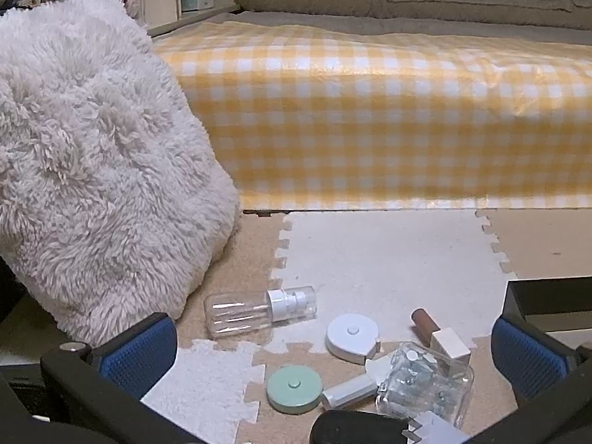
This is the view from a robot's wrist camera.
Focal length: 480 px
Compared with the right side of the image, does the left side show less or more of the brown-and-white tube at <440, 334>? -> less
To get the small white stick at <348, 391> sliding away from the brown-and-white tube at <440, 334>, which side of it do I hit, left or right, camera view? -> right
